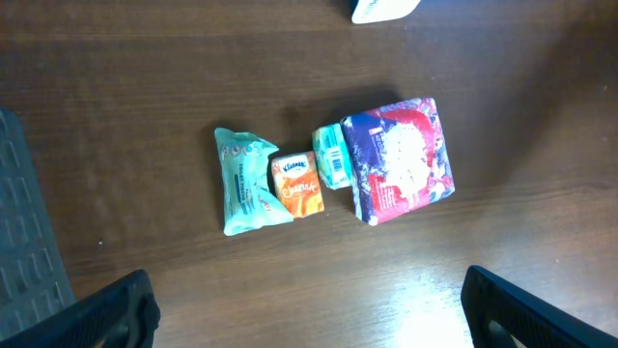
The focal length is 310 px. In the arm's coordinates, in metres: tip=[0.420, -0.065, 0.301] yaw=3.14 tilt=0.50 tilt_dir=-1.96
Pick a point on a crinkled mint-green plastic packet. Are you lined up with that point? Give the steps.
Crinkled mint-green plastic packet: pixel (254, 209)
Spot straight below the gripper: (262, 205)
Offset right in the picture ~ -0.008 m
Offset up in the picture ~ -0.004 m
Picture right, in the arm's axes = (cos(yaw), sin(yaw)) = (cos(3.14), sin(3.14)) = (-1.000, 0.002)
Picture up, in the arm's axes = (-sin(yaw), cos(yaw)) = (-0.002, -1.000)
Move = offset right * picture right + offset up * picture up = -0.008 * (-1.000, 0.002) + (-0.004) * (-0.002, -1.000) = (0.008, 0.004) m
Target = tip + move = (0.420, -0.065) + (0.008, 0.004) = (0.428, -0.061) m
Distance to move = sqrt(0.008**2 + 0.004**2) = 0.009 m
Lined up (within 0.02 m)? 0.009 < 0.02, so yes
